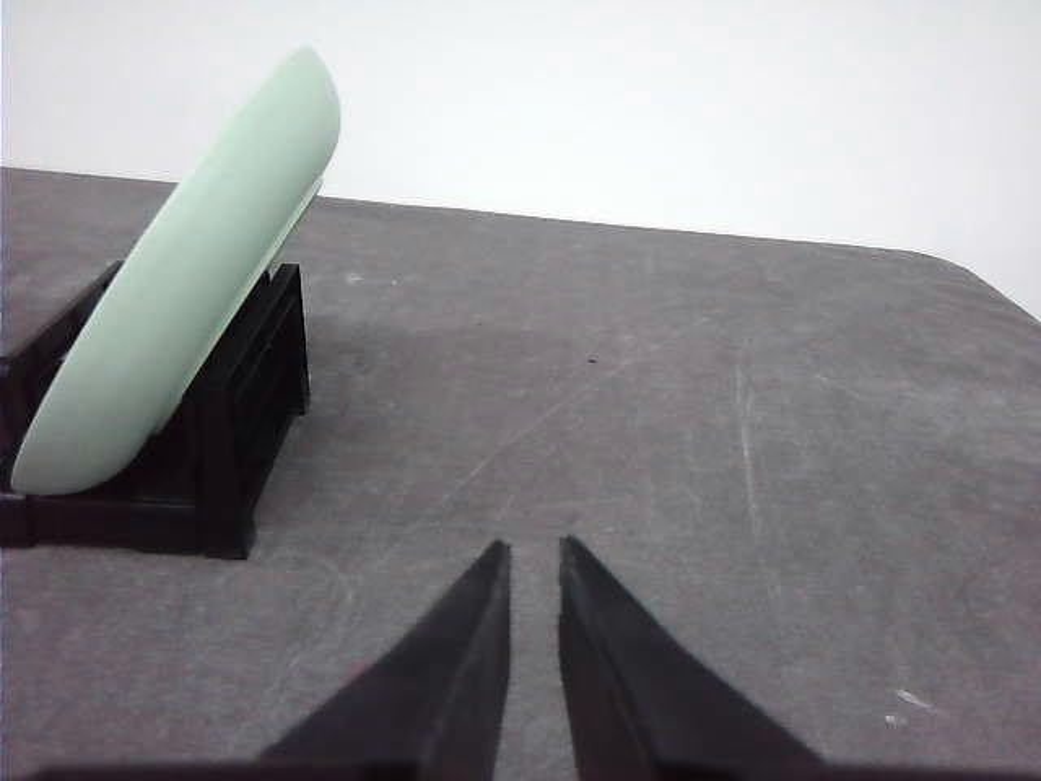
Operator: Can u tell how long the white plate is
Measure in m.
Robot: About 0.173 m.
Operator: Depth estimate for the white plate, please. Measure in m.
Robot: About 0.211 m.
